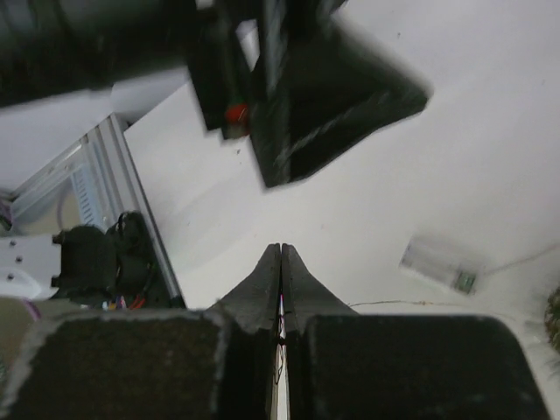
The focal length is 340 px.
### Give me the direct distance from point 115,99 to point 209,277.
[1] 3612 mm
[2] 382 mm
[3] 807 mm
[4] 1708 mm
[2]

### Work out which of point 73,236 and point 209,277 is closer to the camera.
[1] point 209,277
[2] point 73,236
[2]

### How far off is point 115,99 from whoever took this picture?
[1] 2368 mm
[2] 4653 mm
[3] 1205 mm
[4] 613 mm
[4]

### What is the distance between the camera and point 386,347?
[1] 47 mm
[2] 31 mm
[2]

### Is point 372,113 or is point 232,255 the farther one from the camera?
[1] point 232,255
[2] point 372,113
[1]

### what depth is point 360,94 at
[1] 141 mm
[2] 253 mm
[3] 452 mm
[1]

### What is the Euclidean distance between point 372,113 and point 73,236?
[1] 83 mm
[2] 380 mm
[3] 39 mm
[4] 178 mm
[2]

